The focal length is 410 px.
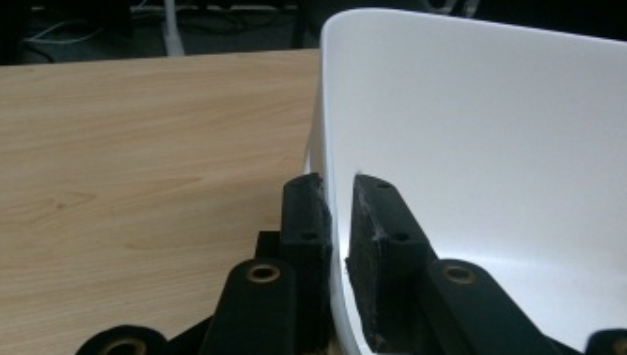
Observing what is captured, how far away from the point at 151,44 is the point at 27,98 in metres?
1.530

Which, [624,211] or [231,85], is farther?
[231,85]

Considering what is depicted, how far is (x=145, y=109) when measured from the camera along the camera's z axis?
13.94 inches

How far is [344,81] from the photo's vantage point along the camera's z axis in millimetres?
210

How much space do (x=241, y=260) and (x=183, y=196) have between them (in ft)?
0.228

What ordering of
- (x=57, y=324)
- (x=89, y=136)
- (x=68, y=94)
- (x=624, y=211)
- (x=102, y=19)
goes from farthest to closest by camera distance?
(x=102, y=19)
(x=68, y=94)
(x=89, y=136)
(x=624, y=211)
(x=57, y=324)

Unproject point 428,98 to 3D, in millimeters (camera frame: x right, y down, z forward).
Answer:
(62, -43, 226)

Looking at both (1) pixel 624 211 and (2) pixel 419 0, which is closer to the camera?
(1) pixel 624 211

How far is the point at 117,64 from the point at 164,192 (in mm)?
195

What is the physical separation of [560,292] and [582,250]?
3.7cm

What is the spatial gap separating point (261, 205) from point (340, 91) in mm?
112

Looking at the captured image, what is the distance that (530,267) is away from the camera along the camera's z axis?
26.7cm

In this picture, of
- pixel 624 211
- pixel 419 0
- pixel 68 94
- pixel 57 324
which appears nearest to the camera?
pixel 57 324

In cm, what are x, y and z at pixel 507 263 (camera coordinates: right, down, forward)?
(12.7, 5.7, 26.8)

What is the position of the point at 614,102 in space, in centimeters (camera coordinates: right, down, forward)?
(16.5, -4.1, 23.1)

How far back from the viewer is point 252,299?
6.5cm

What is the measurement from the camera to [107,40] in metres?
1.688

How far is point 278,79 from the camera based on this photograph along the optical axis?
0.426m

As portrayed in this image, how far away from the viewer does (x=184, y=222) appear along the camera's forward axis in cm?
26.6

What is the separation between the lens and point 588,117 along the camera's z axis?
0.770ft

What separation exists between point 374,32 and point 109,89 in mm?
274

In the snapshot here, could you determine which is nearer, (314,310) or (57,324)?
(314,310)

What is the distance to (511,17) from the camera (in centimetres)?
125.4
